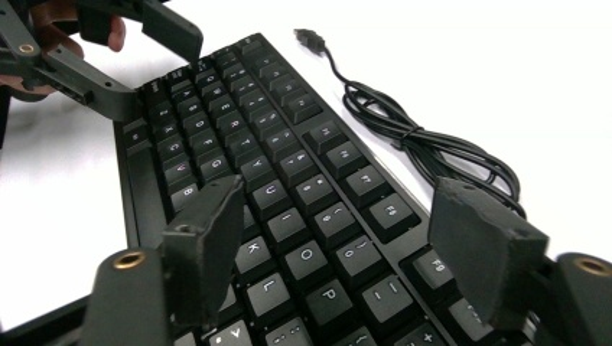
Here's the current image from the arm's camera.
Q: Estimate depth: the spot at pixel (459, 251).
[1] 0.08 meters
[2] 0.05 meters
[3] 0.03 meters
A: [1] 0.08 meters
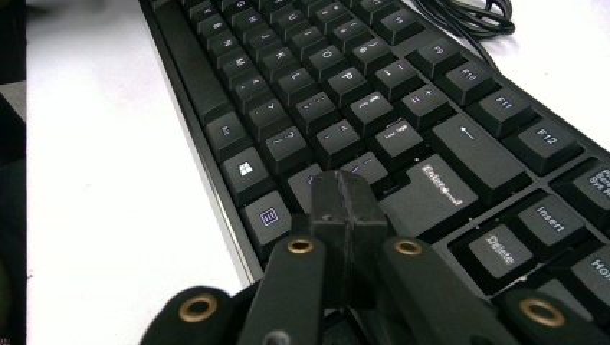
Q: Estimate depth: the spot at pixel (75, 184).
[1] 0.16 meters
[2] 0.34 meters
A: [1] 0.16 meters
